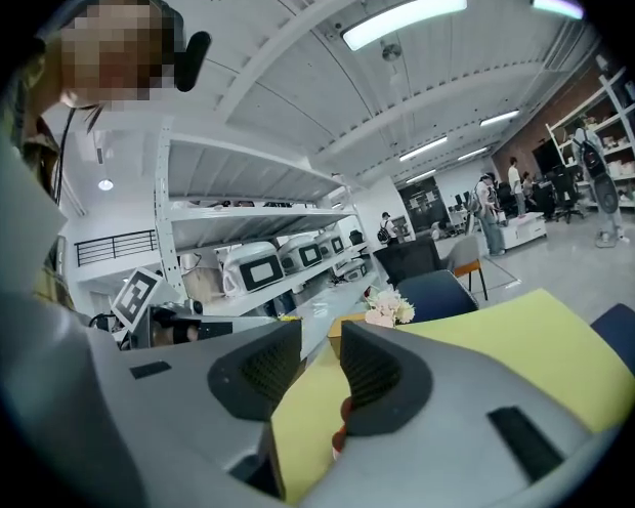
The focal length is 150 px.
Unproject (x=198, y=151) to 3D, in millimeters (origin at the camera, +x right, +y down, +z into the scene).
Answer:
(-662, -556, 623)

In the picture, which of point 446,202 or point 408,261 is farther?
point 446,202

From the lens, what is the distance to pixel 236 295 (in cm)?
77.1

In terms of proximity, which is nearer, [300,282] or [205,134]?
[300,282]

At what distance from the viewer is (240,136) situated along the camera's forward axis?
1400mm

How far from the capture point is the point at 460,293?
57.6 cm

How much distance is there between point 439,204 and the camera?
4.199m

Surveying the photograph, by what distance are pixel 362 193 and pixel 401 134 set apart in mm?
2927

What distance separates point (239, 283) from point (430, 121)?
4.305 m

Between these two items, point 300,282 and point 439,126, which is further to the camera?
point 439,126

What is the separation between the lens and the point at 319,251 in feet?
4.224

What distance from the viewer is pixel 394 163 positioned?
3.954 m

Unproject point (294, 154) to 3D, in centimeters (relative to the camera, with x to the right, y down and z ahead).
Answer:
(-36.0, -152.8, 209.3)

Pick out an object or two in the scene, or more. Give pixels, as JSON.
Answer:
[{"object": "apple", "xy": [339, 436]}]

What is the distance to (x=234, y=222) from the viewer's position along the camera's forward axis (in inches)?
33.10

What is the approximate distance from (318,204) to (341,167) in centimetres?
203.8

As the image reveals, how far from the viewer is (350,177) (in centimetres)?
436.6

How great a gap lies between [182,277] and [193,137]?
0.935m
